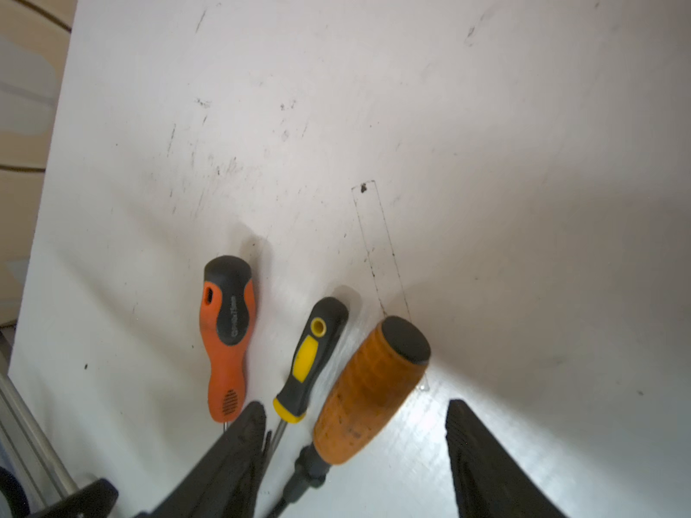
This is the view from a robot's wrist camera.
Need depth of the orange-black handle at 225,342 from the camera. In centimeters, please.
14.7 cm.
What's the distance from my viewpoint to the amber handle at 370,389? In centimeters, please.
10.9 cm.
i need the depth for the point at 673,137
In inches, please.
3.4 in.
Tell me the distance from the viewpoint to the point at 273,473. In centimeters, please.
16.3 cm.
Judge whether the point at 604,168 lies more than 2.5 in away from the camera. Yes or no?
Yes.
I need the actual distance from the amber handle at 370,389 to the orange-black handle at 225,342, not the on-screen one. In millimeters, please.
79 mm.
